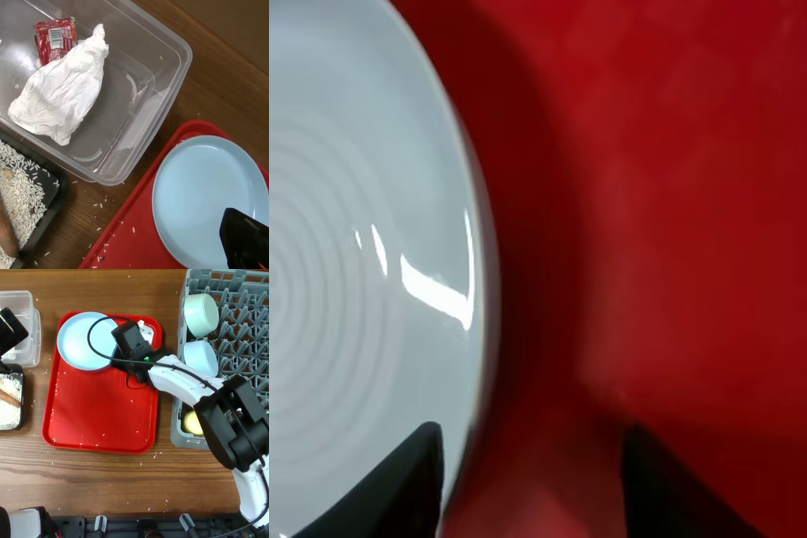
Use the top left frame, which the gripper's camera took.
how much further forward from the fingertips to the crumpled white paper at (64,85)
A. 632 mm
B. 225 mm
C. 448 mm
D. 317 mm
B. 225 mm

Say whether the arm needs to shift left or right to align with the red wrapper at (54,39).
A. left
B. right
A. left

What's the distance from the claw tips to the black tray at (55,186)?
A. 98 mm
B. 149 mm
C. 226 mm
C. 226 mm

